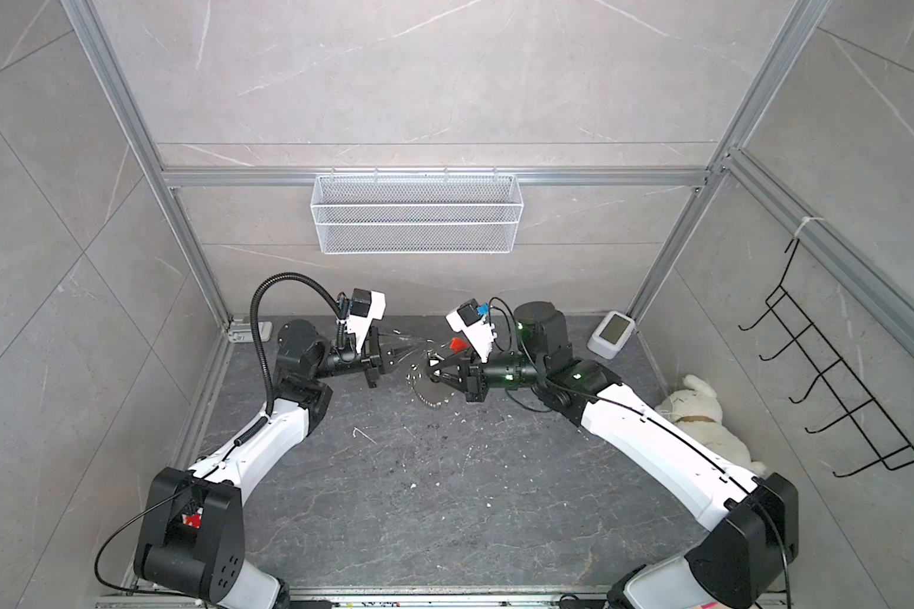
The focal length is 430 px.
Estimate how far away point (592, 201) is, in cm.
100.4
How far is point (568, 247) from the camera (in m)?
1.10
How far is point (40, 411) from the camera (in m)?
0.66
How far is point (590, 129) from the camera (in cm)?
88.4
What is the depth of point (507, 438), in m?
0.99
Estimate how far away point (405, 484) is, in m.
0.92
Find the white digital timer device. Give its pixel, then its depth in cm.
(607, 341), 112.4 cm
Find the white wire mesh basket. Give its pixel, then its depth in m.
(348, 218), 0.963 m
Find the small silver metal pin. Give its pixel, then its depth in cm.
(355, 429), 100.2 cm
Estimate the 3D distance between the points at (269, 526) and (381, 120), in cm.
84.2
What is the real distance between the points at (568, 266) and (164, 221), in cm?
100.0
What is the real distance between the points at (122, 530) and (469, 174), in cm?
84.6
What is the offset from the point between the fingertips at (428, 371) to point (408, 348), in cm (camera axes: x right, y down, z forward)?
-3.3, -3.7, -2.5
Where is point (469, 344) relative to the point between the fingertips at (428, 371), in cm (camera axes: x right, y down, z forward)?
6.0, -4.4, -7.2
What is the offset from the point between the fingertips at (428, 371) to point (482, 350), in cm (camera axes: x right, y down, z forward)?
8.0, -3.4, -6.9
